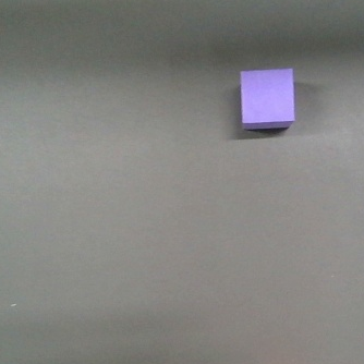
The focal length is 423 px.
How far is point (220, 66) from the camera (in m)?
0.549
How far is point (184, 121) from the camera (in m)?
0.560
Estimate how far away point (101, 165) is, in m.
0.571
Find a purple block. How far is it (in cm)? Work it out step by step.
Pixel: (267, 97)
Edges: (241, 99), (294, 99)
Apparent size = 294 - 241 = 53 px
Actual size ~ 6.3 cm
Depth = focal length * actual size / apparent size = 423 * 6.3 / 53 = 50.3 cm
